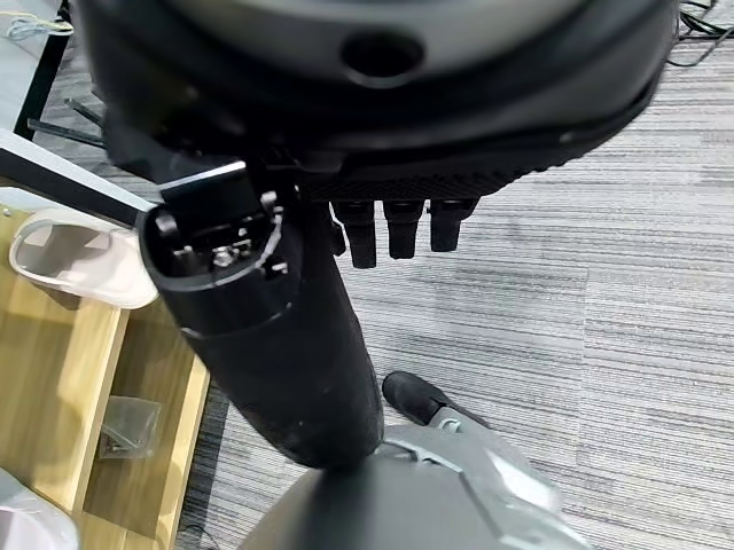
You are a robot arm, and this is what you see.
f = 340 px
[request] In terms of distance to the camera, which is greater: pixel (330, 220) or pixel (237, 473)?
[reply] Pixel (237, 473).
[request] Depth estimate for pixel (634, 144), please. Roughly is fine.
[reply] 0.55m.
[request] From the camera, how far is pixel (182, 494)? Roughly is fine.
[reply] 0.55m.
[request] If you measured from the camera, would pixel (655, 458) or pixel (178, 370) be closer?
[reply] Pixel (655, 458).
